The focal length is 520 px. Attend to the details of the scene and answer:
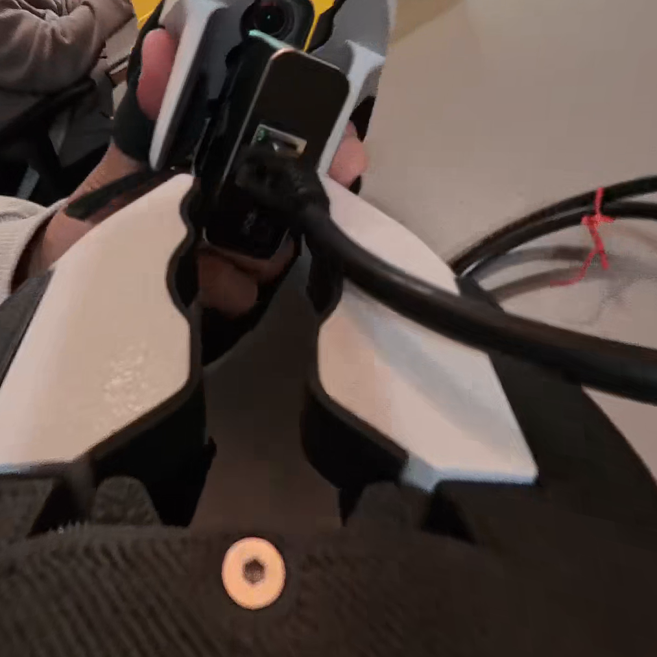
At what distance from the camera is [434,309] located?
3.26 inches

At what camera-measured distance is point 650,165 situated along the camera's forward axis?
0.724ft

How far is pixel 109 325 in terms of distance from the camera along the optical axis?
0.265 ft

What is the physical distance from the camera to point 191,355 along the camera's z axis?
0.08 metres

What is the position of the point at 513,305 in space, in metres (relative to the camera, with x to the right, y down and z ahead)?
(0.066, -0.012, 0.209)

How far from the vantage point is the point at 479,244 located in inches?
8.60

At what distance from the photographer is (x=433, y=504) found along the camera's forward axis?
0.07m

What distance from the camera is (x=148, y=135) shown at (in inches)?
6.08

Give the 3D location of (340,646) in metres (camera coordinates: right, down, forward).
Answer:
(0.000, 0.026, 0.054)

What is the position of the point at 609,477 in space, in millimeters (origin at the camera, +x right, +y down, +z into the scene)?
(33, 16, 75)

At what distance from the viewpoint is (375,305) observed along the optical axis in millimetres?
92

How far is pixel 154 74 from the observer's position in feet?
0.45
